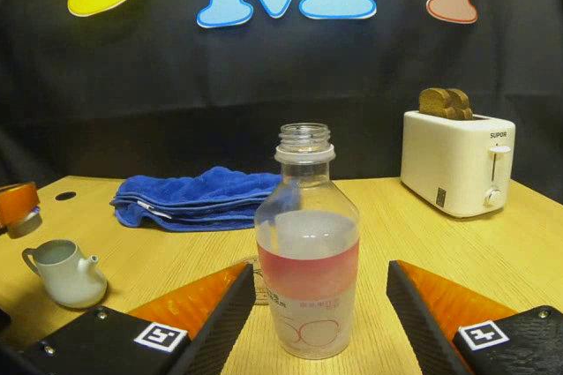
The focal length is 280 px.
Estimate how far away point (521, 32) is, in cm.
52.7
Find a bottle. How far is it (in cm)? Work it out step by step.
Position in the image: (306, 217)
Opposite edges: (257, 243), (359, 238)
Span in the image = √((359 − 257)² + (243 − 238)²) = 102 px
Real span ≈ 5.2 cm
Depth = focal length × real span / span in the image = 280 × 5.2 / 102 = 14.3 cm
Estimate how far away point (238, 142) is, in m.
0.575
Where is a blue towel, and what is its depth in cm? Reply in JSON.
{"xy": [208, 202], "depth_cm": 37.8}
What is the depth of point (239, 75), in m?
0.541
